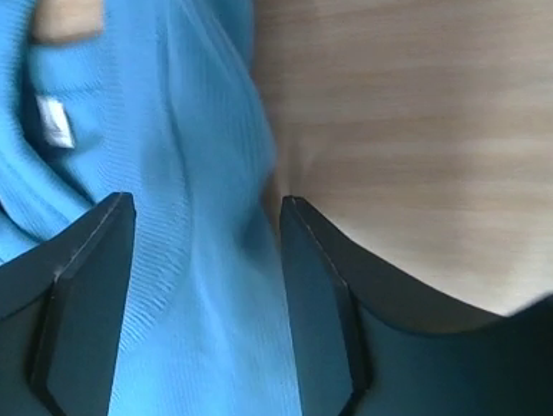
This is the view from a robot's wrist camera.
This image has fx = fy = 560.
> How far do the arm's fingertips sit from the cloth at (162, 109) in cm? Format: JSON
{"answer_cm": 2.7}
